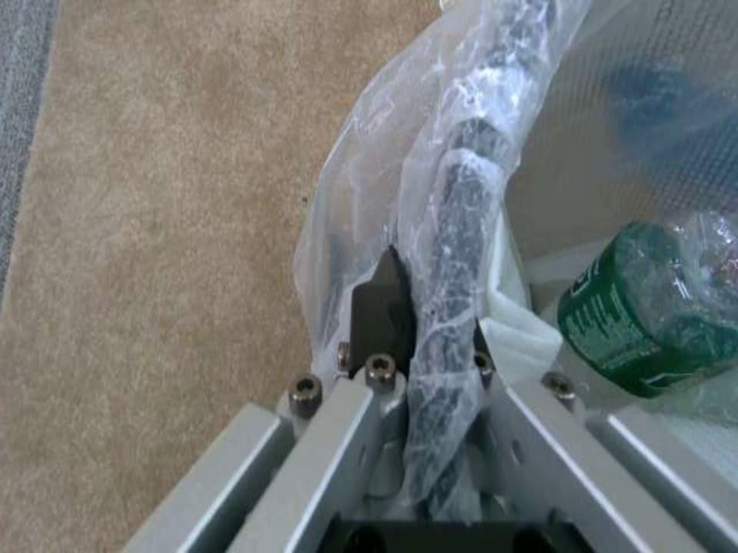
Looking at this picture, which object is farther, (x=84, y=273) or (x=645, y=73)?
(x=84, y=273)

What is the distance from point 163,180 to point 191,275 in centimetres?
9.7

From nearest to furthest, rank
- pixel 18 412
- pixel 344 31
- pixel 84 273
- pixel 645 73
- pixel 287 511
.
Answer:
pixel 287 511
pixel 645 73
pixel 18 412
pixel 84 273
pixel 344 31

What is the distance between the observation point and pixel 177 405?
1.120 feet

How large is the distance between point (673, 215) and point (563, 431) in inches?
6.24

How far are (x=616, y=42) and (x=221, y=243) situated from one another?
0.355 m

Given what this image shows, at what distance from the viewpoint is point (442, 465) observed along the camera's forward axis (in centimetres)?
9.5

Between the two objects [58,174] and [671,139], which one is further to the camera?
[58,174]

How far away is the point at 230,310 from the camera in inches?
14.63

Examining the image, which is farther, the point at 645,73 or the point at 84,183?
the point at 84,183

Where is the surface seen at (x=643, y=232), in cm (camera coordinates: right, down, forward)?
(13.2, -1.6, 17.8)

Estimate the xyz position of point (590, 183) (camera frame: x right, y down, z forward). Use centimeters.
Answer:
(11.6, -3.7, 19.5)

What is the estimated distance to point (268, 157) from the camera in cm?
42.8

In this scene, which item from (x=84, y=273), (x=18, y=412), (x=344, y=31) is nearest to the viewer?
(x=18, y=412)

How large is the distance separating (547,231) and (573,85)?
7.8 cm

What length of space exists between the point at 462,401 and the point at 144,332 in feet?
1.175

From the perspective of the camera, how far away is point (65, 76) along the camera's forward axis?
1.466 ft

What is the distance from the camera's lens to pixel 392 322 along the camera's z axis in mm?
111

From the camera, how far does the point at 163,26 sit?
477 mm

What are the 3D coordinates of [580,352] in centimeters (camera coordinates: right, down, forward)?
(11.9, 3.2, 21.0)

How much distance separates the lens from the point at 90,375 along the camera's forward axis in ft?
1.133

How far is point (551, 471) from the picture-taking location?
74 mm

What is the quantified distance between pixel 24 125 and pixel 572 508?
1.918ft
